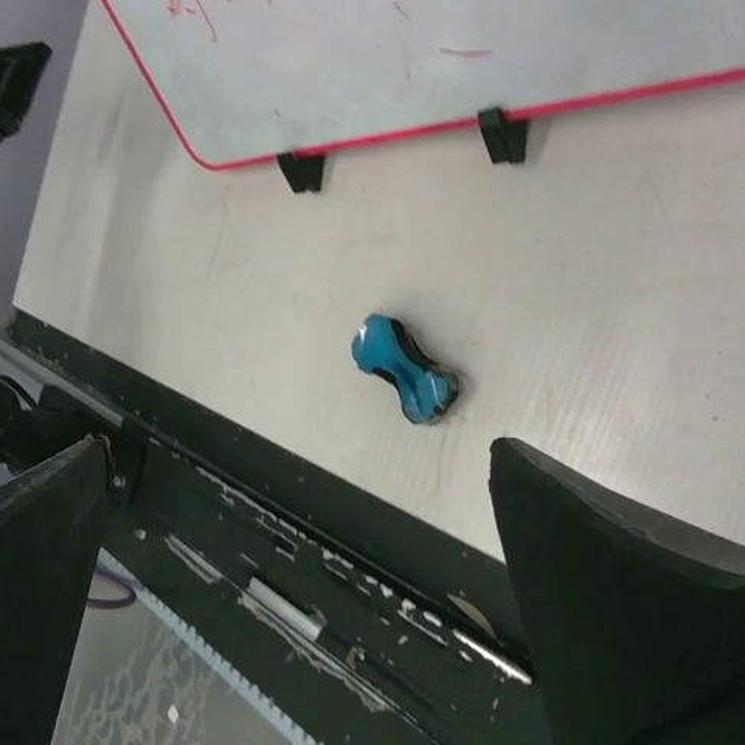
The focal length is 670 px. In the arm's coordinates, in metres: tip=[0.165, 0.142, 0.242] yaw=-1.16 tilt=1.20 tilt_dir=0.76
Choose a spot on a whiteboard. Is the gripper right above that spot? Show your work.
Whiteboard: at (284, 76)
Spot straight below the gripper: (627, 473)
Gap right in the image ~ -0.168 m
Gap up in the image ~ 0.255 m
Image right, in the arm's axes = (cos(yaw), sin(yaw)) = (cos(-1.16), sin(-1.16)) = (0.399, -0.917)
Image up, in the arm's axes = (-sin(yaw), cos(yaw)) = (0.917, 0.399)
Move = gap right * image right + gap up * image up = -0.168 * (0.399, -0.917) + 0.255 * (0.917, 0.399) = (0.167, 0.256) m
Goal = tip + move = (0.165, 0.142) + (0.167, 0.256) = (0.332, 0.398) m
Distance to move = sqrt(0.167**2 + 0.256**2) = 0.306 m
Lined up (within 0.02 m)? 0.306 >= 0.02, so no
